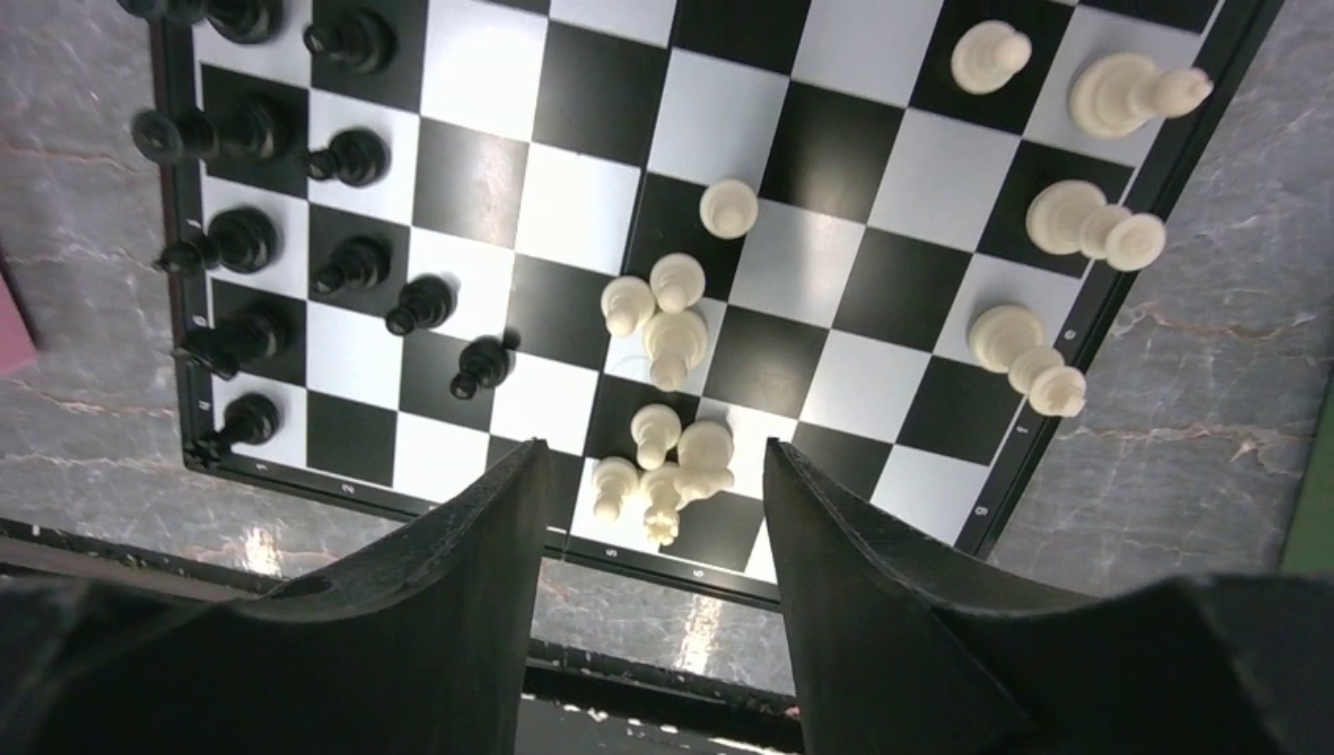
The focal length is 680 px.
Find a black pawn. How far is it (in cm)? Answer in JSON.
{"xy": [252, 412], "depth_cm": 22.3}
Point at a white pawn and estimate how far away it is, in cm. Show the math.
Location: (1127, 93)
Endpoints: (1071, 111), (1194, 68)
Size in the image = sqrt((1194 - 1071)^2 + (111 - 68)^2) = 130 px
Actual size: about 2.9 cm
Distance = focal length * actual size / size in the image = 680 * 2.9 / 130 = 15.2 cm
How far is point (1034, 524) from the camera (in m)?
0.241
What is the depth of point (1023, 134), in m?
0.176
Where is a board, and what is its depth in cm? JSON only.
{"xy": [562, 110], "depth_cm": 18.3}
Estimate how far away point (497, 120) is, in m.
0.186
